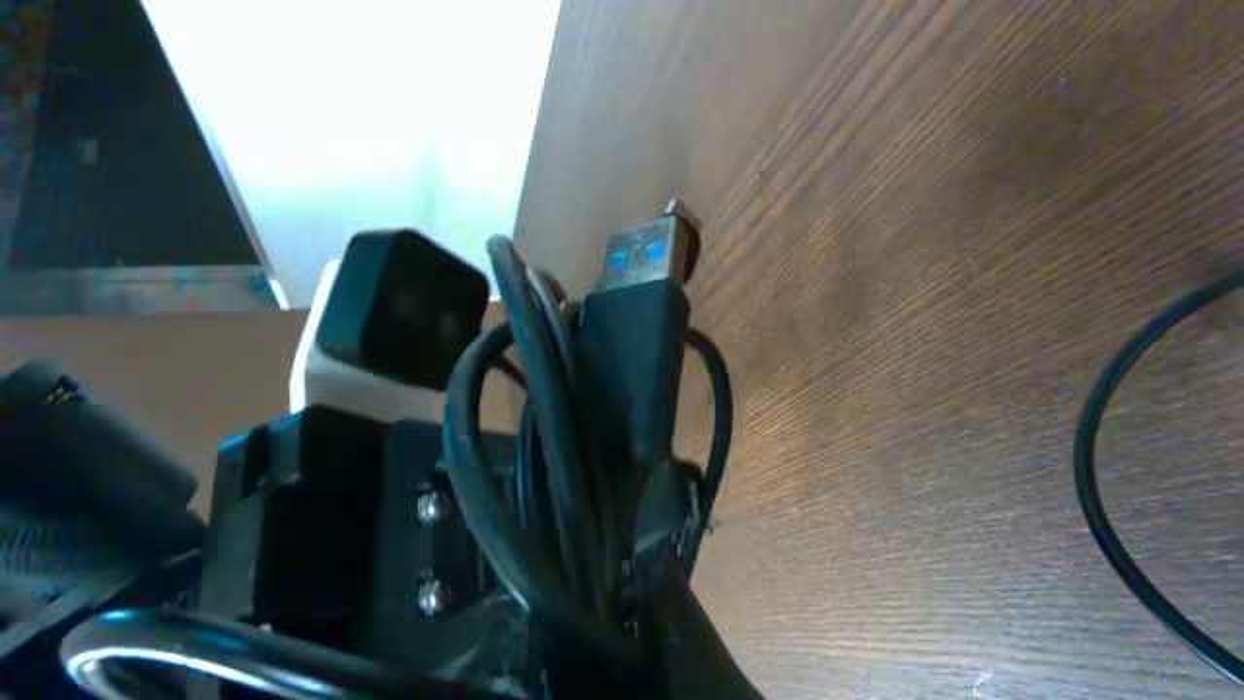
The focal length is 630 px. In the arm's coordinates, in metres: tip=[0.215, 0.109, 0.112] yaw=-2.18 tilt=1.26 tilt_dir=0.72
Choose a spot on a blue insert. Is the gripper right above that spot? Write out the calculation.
Blue insert: at (650, 255)
Going straight down, the gripper lands at: (1179, 481)
Gap right in the picture ≈ -0.028 m
Gap up in the picture ≈ 0.047 m
Picture right, in the arm's axes = (cos(yaw), sin(yaw)) = (cos(-2.18), sin(-2.18)) = (-0.572, -0.820)
Picture up, in the arm's axes = (-sin(yaw), cos(yaw)) = (0.820, -0.572)
Move = gap right × picture right + gap up × picture up = -0.028 × (-0.572, -0.820) + 0.047 × (0.820, -0.572) = (0.055, -0.004) m
Goal = tip + move = (0.215, 0.109) + (0.055, -0.004) = (0.270, 0.105) m
Length of the move = √(0.055² + (-0.004)²) = 0.055 m
Lined up (within 0.02 m)? 0.055 ≥ 0.02, so no
